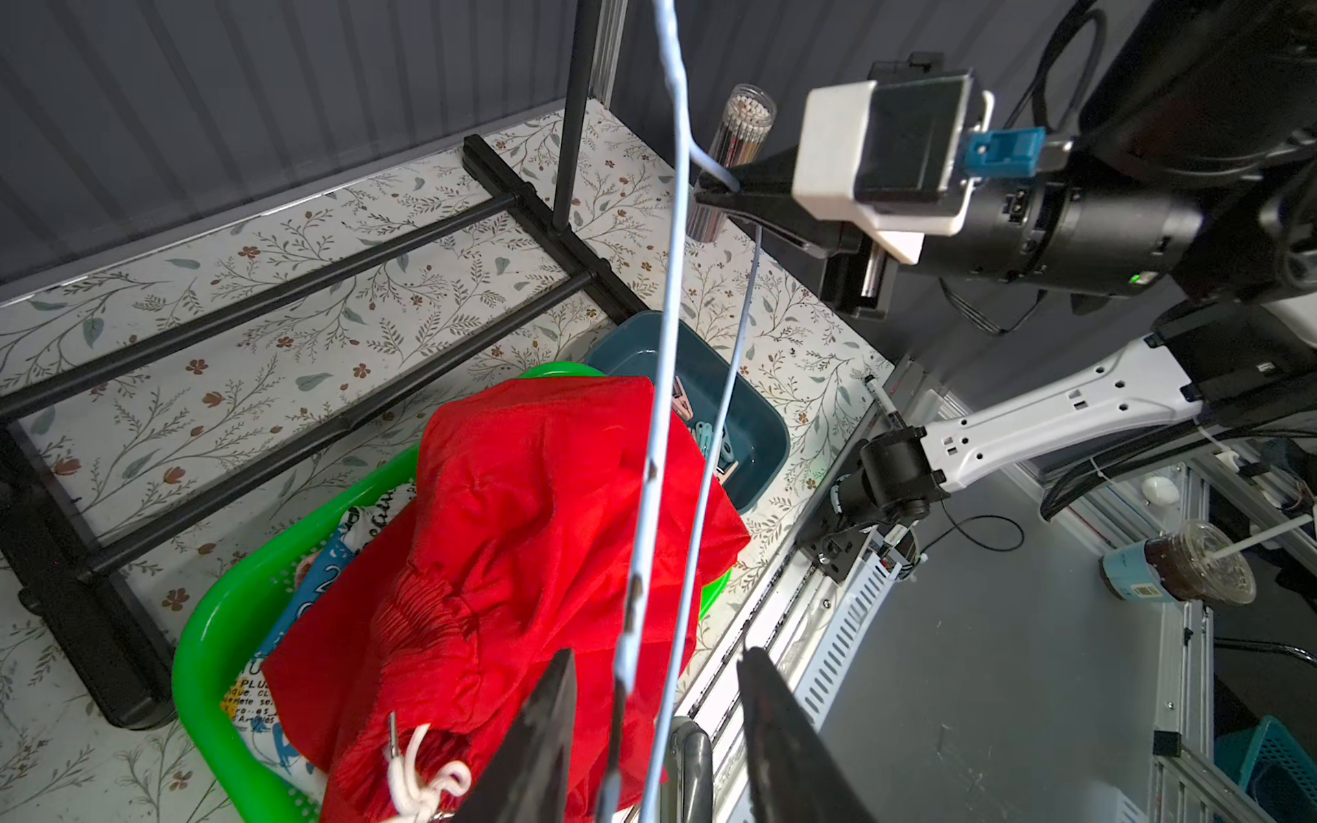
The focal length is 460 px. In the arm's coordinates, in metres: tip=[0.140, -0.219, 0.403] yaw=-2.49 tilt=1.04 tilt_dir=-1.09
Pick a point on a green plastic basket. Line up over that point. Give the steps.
Green plastic basket: at (196, 626)
Where the gripper would land: (538, 700)
Offset right in the image ≈ -0.228 m
Offset up in the image ≈ 0.036 m
Image right, in the arm's axes = (cos(yaw), sin(yaw)) = (cos(-2.49), sin(-2.49)) = (-0.795, -0.606)
Image up, in the arm's axes = (-sin(yaw), cos(yaw)) = (0.606, -0.795)
Move = offset right × image right + offset up × image up = -0.228 × (-0.795, -0.606) + 0.036 × (0.606, -0.795) = (0.203, 0.110) m
Goal = tip + move = (0.140, -0.219) + (0.203, 0.110) = (0.343, -0.109) m
Length of the move = √(0.203² + 0.110²) = 0.231 m
Already lined up (within 0.02 m)? 0.231 ≥ 0.02, so no
